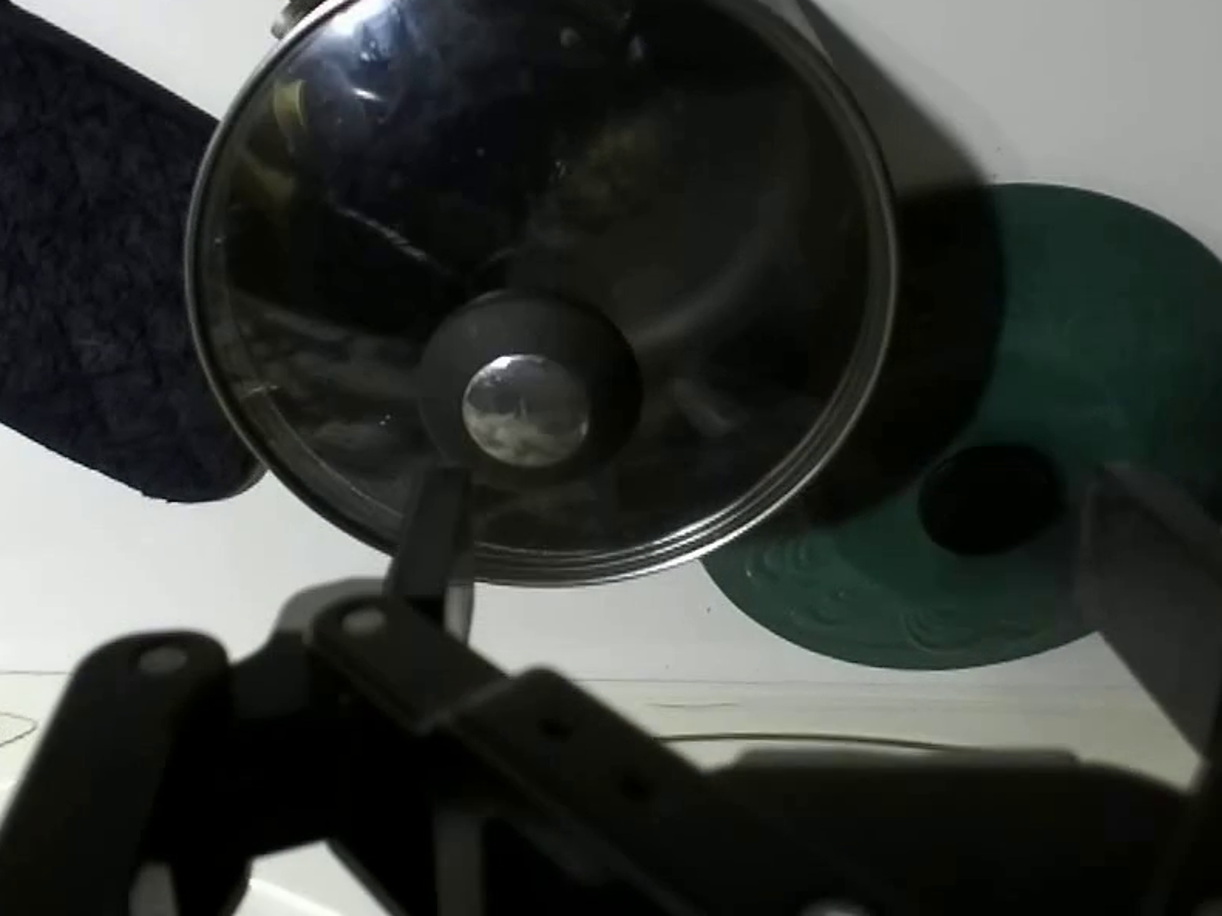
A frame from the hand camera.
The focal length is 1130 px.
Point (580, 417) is 18.0 cm above the countertop.
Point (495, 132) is 12.7 cm above the countertop.
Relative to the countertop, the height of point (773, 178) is 12.2 cm.
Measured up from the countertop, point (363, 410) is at 13.0 cm.
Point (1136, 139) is 0.0 cm above the countertop.
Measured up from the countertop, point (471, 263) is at 13.0 cm.
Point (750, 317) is 12.4 cm above the countertop.
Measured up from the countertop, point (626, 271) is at 12.7 cm.
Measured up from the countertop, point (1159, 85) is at 0.0 cm.
